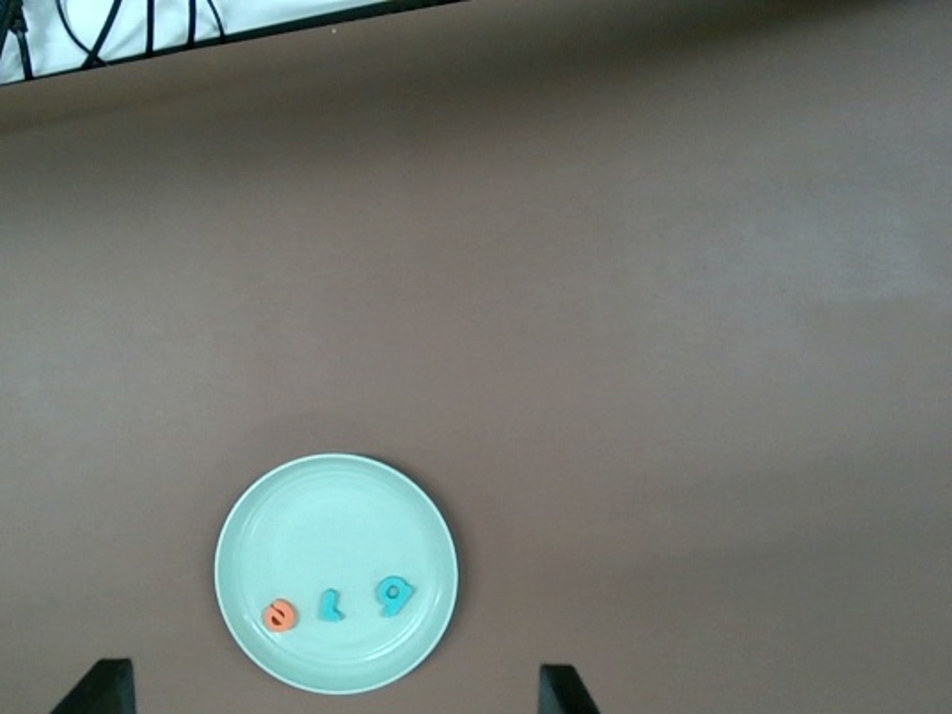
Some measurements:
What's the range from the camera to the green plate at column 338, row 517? 57.7 cm
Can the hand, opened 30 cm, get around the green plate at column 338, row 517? yep
